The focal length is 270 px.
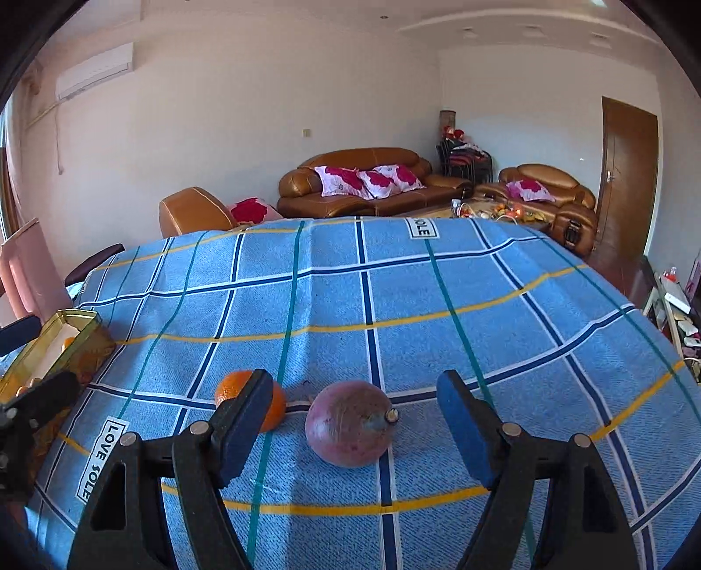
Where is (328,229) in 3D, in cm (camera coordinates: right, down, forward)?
(-3.1, -9.0, 32.6)

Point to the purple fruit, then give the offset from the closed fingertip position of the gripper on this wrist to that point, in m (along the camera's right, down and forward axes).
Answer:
[349,424], offset (-0.003, 0.024, -0.005)

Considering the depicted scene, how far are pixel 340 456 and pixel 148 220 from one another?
2599 mm

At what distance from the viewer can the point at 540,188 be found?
2302mm

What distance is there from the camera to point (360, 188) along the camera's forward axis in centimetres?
225.0

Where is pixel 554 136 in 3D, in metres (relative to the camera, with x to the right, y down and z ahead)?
(2.640, -2.179, 2.278)

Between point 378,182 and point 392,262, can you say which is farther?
point 378,182

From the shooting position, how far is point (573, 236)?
1.946 meters

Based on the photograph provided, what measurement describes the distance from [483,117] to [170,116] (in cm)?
393.7

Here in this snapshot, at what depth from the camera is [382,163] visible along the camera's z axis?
2.729 m

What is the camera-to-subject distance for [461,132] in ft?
10.249

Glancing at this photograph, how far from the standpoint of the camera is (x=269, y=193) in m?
2.464

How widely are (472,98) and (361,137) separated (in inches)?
78.72

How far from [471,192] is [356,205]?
179.7cm

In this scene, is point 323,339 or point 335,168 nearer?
point 323,339

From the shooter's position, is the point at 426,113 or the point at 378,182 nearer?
the point at 378,182

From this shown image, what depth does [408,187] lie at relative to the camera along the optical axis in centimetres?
256.0

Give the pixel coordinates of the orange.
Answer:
(277, 411)

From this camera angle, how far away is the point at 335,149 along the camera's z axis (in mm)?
2674
